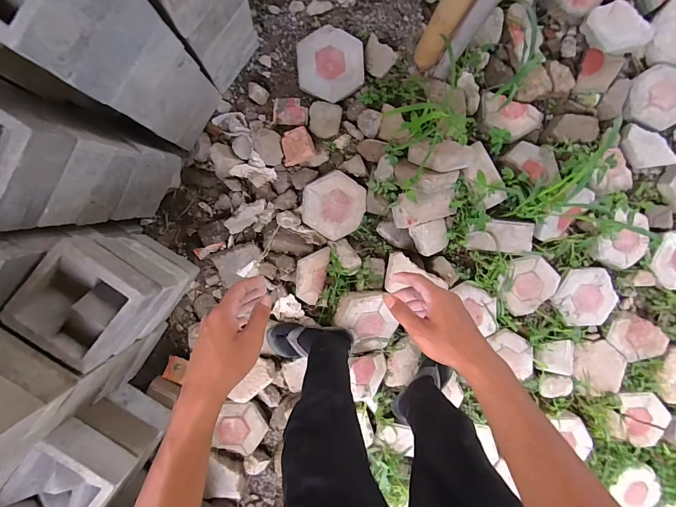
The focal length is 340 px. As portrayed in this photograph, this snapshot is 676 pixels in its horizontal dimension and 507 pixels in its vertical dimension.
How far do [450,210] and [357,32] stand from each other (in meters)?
0.632

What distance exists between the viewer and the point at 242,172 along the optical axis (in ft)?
3.580

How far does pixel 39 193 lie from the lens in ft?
2.084

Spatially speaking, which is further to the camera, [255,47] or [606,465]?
[606,465]

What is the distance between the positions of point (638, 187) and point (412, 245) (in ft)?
2.599

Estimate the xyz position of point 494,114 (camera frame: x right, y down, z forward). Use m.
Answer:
(0.499, -0.443, 1.087)

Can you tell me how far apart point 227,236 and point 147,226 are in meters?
0.257

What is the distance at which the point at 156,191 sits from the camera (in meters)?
0.996

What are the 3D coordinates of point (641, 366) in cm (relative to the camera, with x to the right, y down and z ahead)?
(104.4, 39.0, 117.4)

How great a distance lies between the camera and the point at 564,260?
3.856 feet

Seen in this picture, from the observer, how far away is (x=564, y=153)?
3.687 feet

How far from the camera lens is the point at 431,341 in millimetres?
382

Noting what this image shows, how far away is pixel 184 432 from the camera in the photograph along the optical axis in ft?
1.009

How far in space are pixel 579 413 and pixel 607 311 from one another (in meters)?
0.379

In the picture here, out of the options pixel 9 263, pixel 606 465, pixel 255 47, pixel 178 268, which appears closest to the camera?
pixel 9 263

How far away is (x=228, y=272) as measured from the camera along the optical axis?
3.647 feet

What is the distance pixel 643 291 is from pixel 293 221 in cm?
124.8

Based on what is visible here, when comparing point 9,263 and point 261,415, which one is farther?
point 261,415

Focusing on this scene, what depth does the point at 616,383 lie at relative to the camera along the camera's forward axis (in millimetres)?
1196

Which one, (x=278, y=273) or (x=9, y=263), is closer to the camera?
(x=9, y=263)

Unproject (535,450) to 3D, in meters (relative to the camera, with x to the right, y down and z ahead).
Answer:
(0.181, 0.181, 0.312)

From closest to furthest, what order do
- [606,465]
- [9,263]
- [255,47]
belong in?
[9,263]
[255,47]
[606,465]

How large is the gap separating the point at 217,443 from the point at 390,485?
23.07 inches
